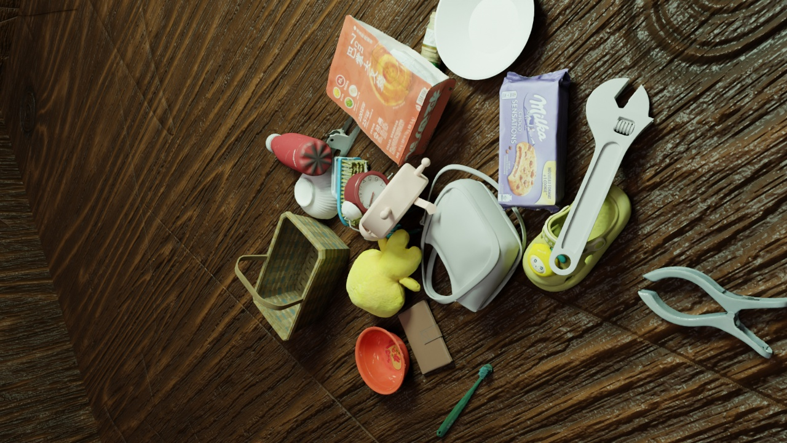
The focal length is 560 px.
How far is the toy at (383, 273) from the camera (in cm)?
104.2
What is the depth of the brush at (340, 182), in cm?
111.6
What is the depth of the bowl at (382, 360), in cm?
108.9
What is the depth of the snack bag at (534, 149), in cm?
83.0
